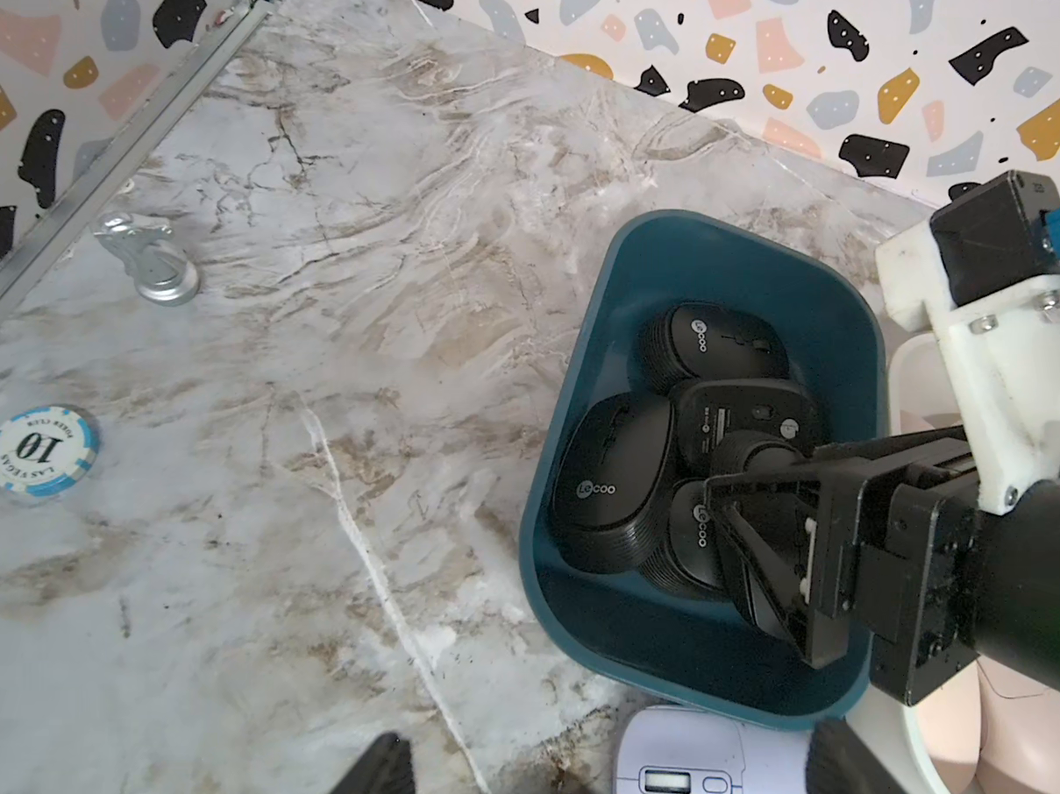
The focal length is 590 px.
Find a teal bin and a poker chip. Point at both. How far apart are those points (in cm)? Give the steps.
Teal bin: at (683, 649), depth ≈ 29.6 cm
Poker chip: at (46, 444), depth ≈ 27.3 cm
Difference in the image plane ≈ 31.4 cm
Depth difference = 29.6 - 27.3 = 2.3 cm
Distance = √(difference in the image plane² + depth difference²) = √(31.4² + 2.3²) = 31.5 cm
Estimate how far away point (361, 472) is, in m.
0.305
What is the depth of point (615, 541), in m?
0.273
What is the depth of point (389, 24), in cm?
45.2
